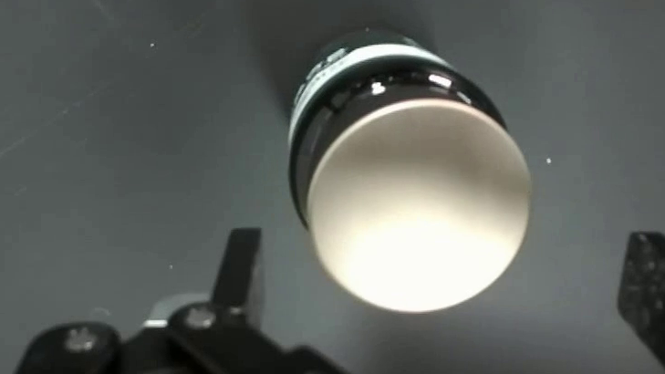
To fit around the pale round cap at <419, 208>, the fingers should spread 5 cm.
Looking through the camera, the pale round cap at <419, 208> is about 16 cm away.
